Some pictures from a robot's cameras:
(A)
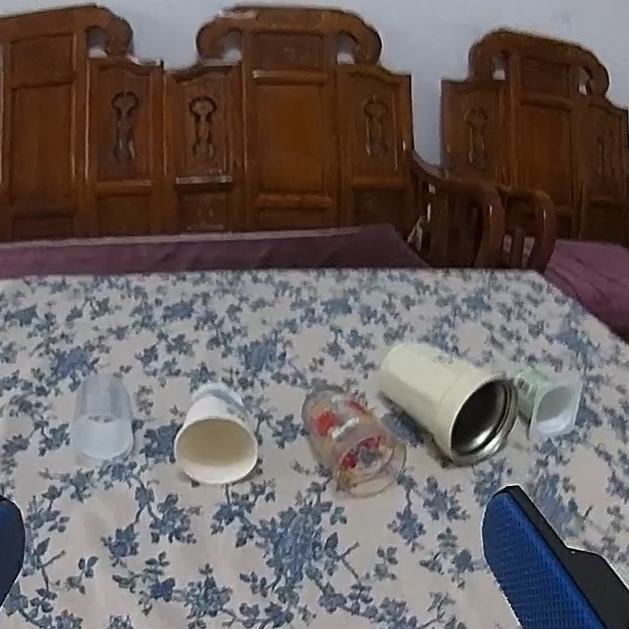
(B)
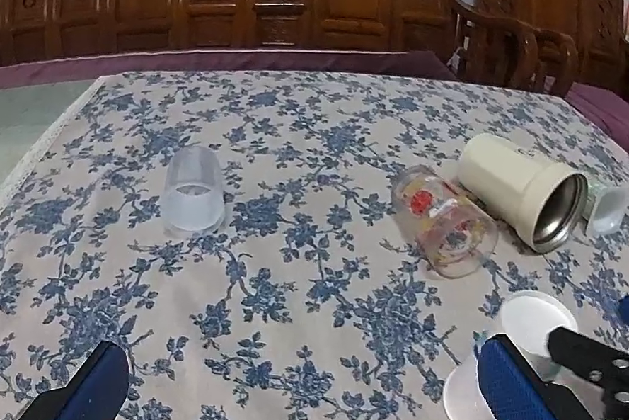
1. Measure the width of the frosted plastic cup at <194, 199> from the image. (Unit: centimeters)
around 5.8 centimeters
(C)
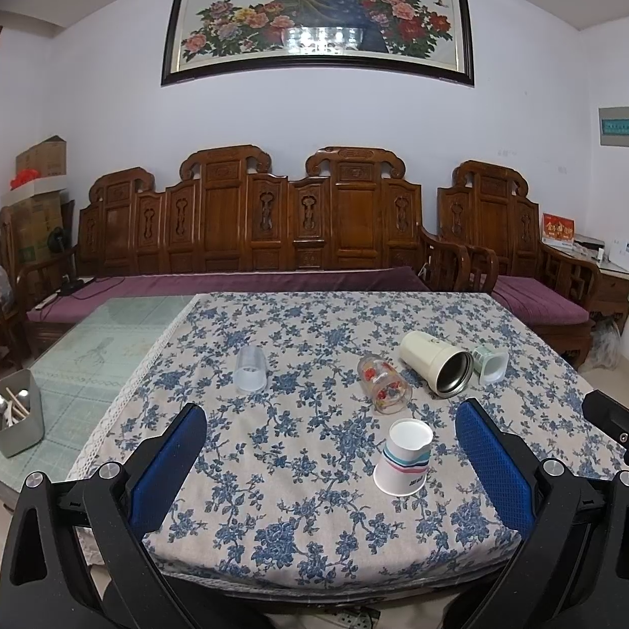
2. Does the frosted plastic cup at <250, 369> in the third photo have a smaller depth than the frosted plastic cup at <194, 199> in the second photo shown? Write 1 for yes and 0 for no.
0
